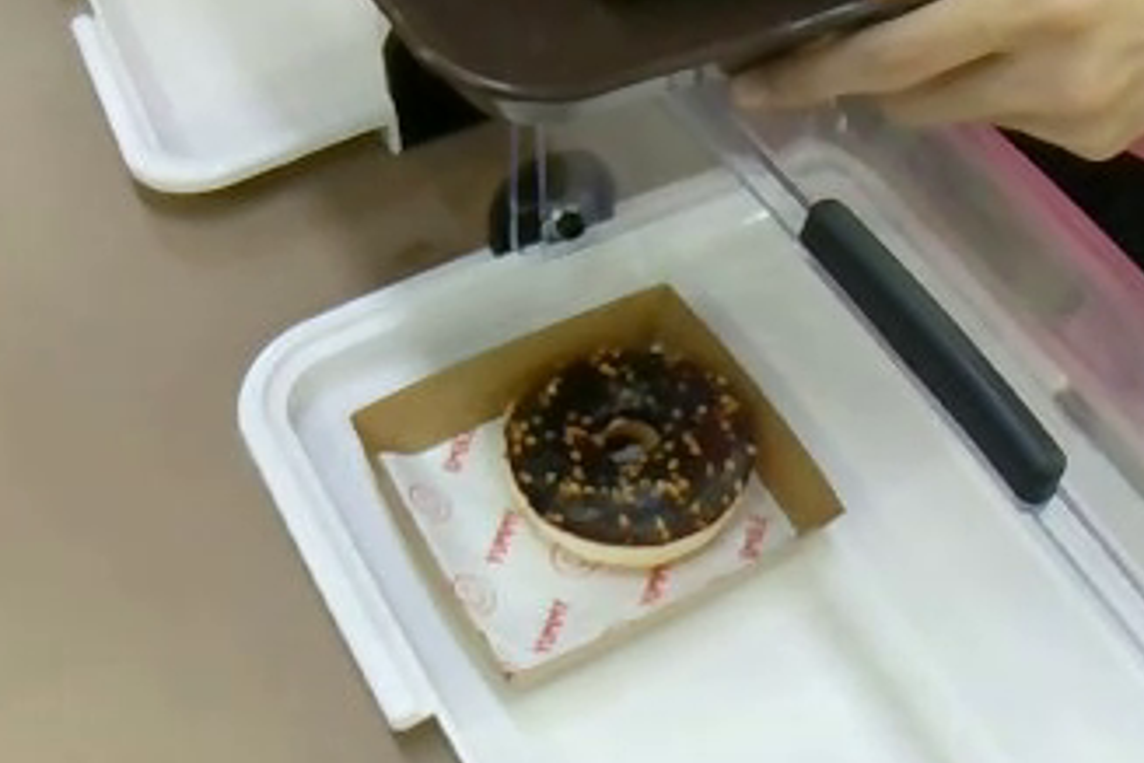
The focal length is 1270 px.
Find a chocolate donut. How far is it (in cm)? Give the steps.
Location: (627, 446)
Edges: (512, 473), (751, 420)
Apparent size = sqrt((751 - 512)^2 + (473 - 420)^2) = 245 px
Physical size: about 9.3 cm
Distance = focal length * physical size / apparent size = 1270 * 9.3 / 245 = 48.2 cm
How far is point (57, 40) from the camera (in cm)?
63.3
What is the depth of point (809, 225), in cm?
30.6
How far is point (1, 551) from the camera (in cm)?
47.0
